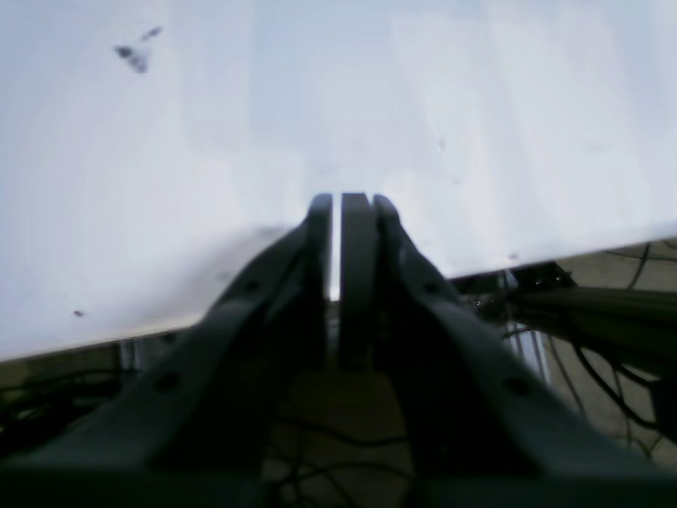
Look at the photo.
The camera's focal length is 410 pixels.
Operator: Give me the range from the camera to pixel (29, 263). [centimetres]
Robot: 15.3cm from the camera.
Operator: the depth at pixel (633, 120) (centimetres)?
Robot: The depth is 11.7cm.
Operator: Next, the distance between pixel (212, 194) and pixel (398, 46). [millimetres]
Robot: About 78mm.
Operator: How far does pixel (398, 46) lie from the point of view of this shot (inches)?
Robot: The camera is 5.2in from pixel (398, 46).
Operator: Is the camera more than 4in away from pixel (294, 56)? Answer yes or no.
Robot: yes
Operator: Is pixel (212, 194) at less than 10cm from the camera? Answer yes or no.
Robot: no
